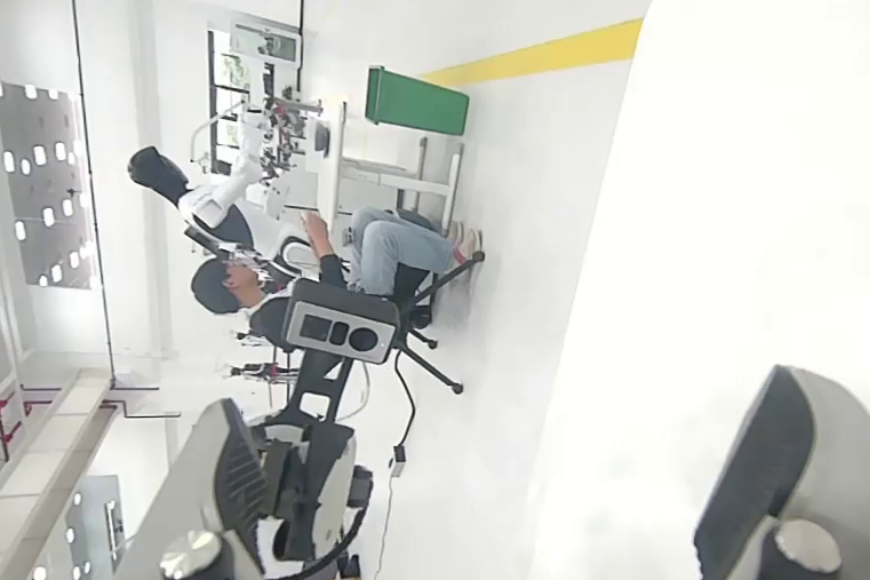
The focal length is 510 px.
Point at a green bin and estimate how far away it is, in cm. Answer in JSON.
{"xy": [393, 101], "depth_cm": 235.3}
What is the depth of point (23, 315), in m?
6.004
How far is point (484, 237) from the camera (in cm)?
233.0
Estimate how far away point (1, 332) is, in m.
5.611
